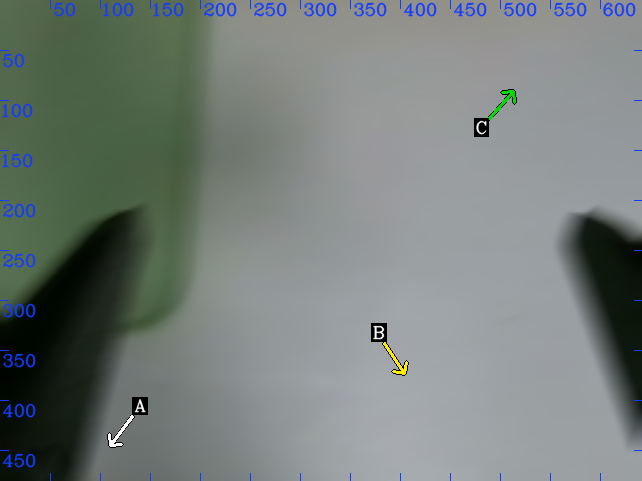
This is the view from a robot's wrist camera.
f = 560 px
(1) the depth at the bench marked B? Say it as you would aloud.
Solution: three hundred forty-seven millimetres
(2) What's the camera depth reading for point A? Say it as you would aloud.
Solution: three hundred twenty-six millimetres
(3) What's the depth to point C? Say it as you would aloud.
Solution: three hundred sixty-two millimetres
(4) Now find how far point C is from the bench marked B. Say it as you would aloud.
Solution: one hundred ninety millimetres
